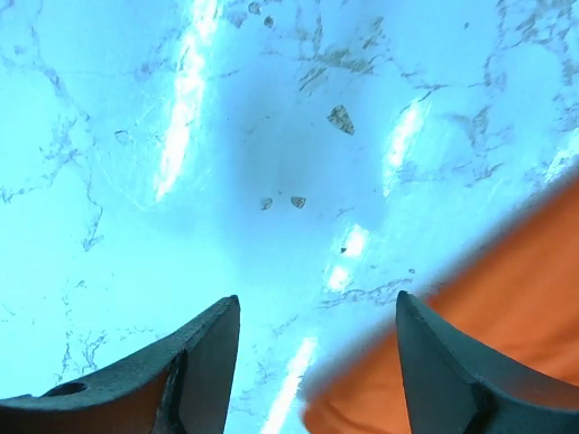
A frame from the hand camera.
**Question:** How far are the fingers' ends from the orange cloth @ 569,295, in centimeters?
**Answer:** 11.6 centimeters, roughly.

